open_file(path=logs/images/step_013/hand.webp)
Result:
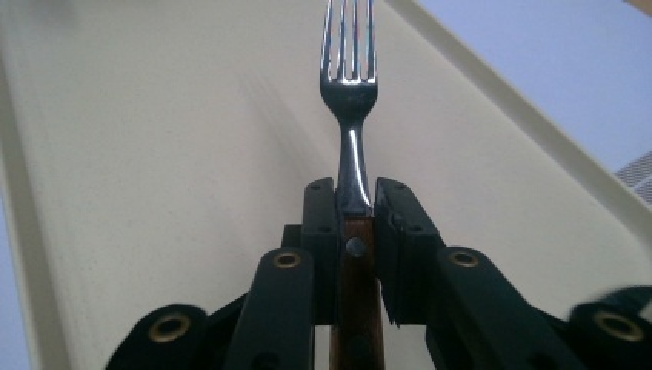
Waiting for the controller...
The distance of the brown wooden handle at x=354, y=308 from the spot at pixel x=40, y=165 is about 169 mm.
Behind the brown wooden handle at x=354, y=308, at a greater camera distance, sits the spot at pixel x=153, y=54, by 124 mm.
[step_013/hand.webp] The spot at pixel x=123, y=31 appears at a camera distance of 214 mm.
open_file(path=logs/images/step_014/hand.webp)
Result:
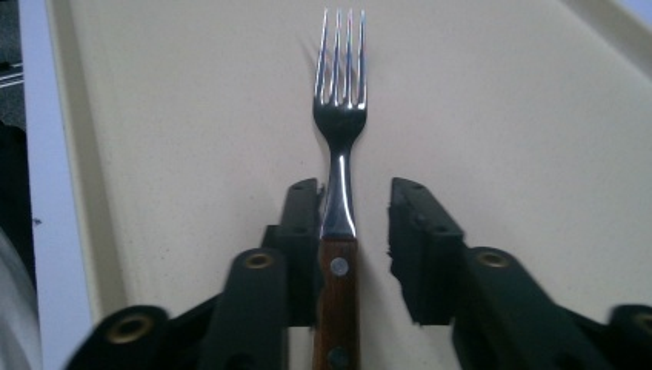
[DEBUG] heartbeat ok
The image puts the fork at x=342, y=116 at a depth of 147 mm.
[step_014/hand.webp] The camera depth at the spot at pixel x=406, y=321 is 113 mm.
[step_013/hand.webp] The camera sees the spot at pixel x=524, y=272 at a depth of 161 mm.
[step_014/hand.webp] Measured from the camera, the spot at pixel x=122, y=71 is 154 mm away.
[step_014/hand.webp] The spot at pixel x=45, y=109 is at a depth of 144 mm.
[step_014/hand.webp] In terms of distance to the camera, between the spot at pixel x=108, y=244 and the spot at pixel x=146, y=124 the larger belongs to the spot at pixel x=146, y=124.
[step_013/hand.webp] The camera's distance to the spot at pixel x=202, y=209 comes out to 159 mm.
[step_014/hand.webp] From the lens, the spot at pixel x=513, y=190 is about 137 mm away.
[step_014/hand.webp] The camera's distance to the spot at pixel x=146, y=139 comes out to 139 mm.
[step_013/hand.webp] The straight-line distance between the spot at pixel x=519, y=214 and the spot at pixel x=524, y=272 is 31 mm.
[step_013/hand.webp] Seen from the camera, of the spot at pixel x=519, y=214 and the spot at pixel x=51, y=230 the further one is the spot at pixel x=519, y=214.
